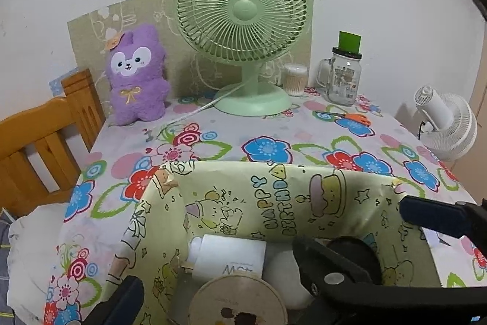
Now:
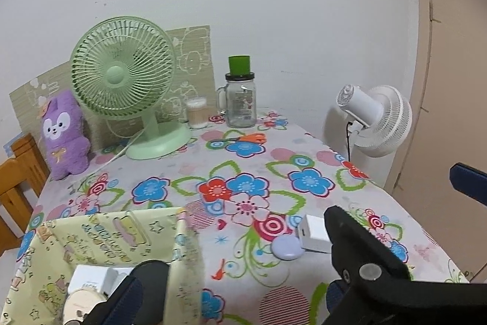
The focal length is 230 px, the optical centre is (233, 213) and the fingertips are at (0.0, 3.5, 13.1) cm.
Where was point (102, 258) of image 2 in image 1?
[252, 228]
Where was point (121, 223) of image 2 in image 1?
[322, 183]
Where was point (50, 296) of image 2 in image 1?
[164, 285]
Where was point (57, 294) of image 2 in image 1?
[171, 281]
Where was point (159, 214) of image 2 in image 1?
[373, 181]
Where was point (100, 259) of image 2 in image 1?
[246, 229]
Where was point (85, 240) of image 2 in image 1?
[243, 199]
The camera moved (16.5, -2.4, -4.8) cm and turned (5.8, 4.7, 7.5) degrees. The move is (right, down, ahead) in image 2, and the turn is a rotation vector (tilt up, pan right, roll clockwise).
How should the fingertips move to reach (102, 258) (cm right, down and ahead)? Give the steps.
Same point in image 1: (252, 228)
Lens distortion: too large to triangulate
Depth: about 24.8 cm
Right of the camera: about -16.2 cm
Down from the camera: about 5.6 cm
Offset = (right, down, depth) - fingertips = (-16.2, 5.6, 24.8) - (0.0, 3.5, 13.1) = (-16.2, 2.1, 11.7) cm
Between the fingers? no
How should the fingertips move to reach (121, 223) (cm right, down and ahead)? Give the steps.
Same point in image 1: (322, 183)
Lens distortion: too large to triangulate
Depth: about 21.6 cm
Right of the camera: about -11.4 cm
Down from the camera: about 1.0 cm
Offset = (right, down, depth) - fingertips = (-11.4, 1.0, 21.6) - (0.0, 3.5, 13.1) = (-11.4, -2.5, 8.5) cm
Between the fingers? no
